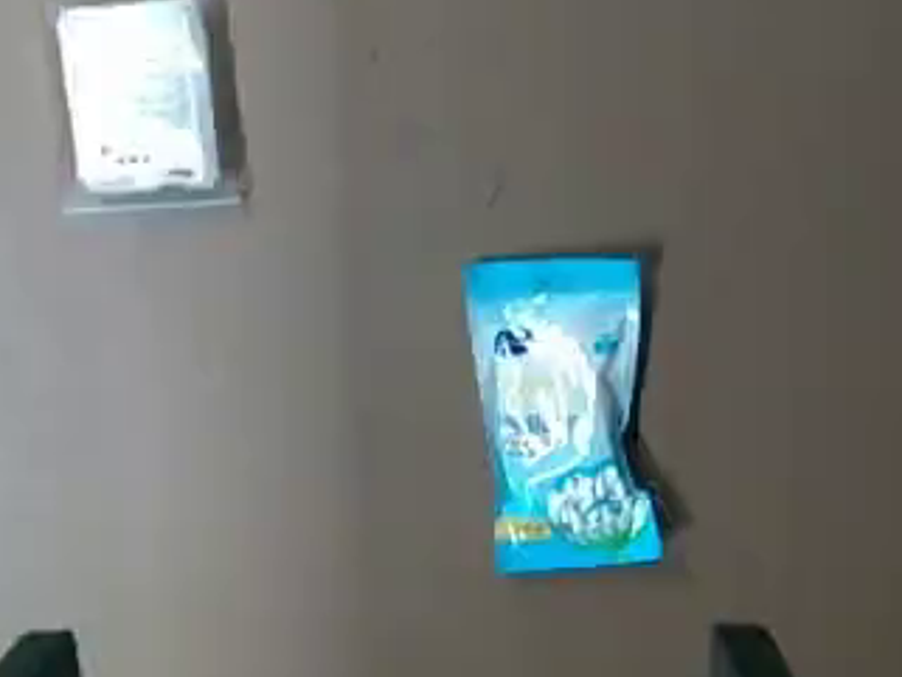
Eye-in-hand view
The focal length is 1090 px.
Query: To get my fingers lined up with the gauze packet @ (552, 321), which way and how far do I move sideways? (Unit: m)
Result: 0.054 metres right
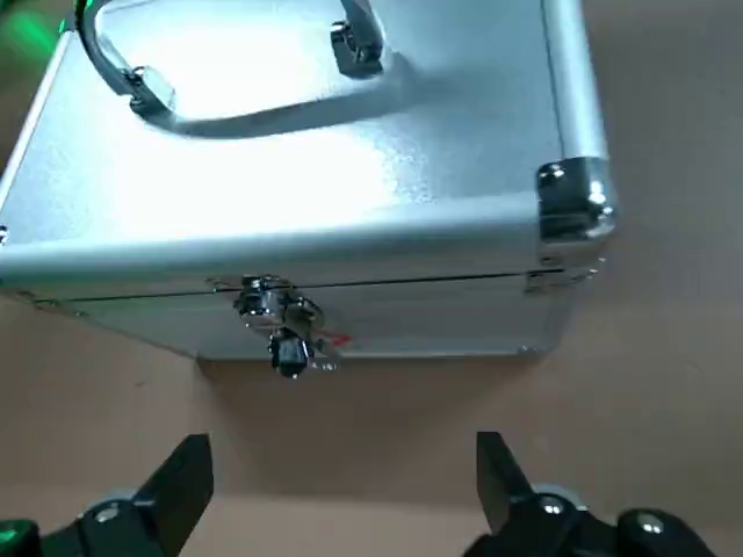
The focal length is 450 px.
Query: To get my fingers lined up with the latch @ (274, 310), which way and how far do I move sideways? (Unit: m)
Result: 0.030 metres left
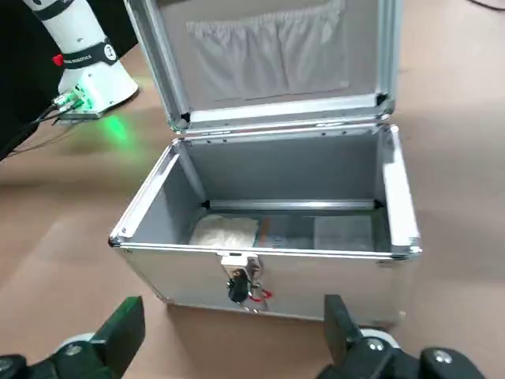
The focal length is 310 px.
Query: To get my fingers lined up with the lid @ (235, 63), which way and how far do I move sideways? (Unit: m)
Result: 0.012 metres left
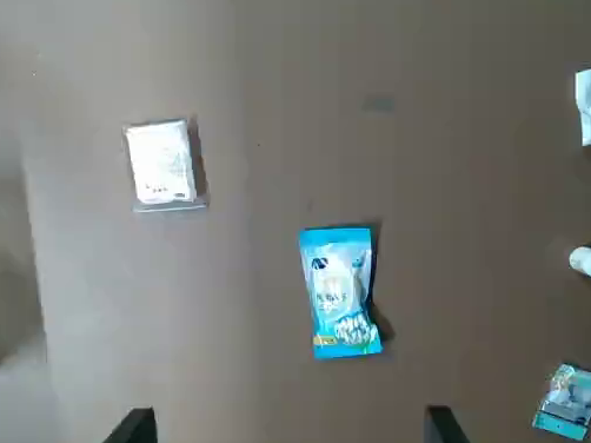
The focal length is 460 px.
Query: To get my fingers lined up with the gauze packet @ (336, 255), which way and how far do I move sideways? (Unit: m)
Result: 0.027 metres right
